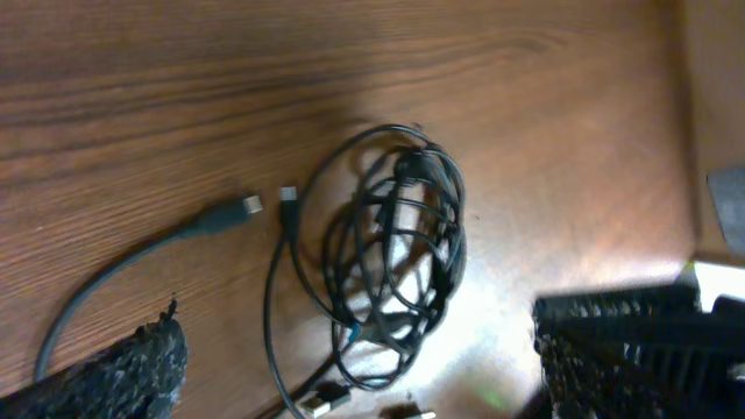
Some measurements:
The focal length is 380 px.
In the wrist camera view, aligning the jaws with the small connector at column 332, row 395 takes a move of 0.9 inches left and 5.1 inches down.
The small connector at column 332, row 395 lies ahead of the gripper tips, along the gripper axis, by 3.3 inches.
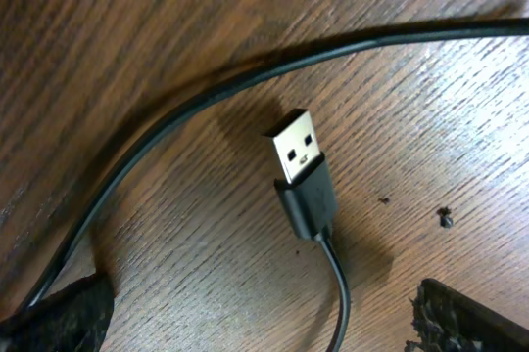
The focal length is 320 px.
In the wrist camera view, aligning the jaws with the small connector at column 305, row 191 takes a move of 0.4 inches right and 1.4 inches up.
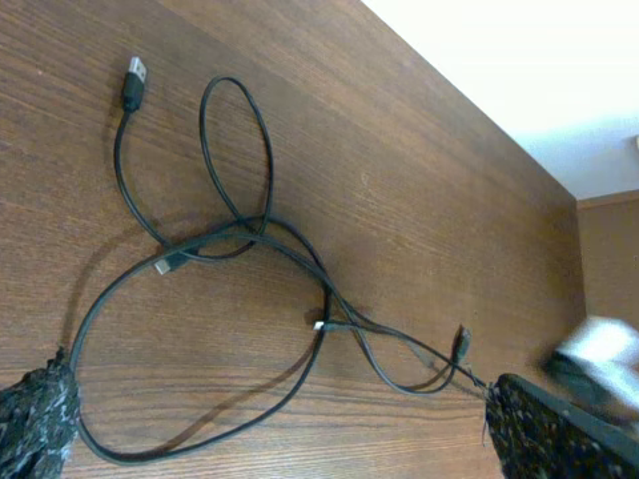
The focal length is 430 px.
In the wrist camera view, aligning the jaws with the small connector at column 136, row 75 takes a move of 3.8 inches left and 1.8 inches up.
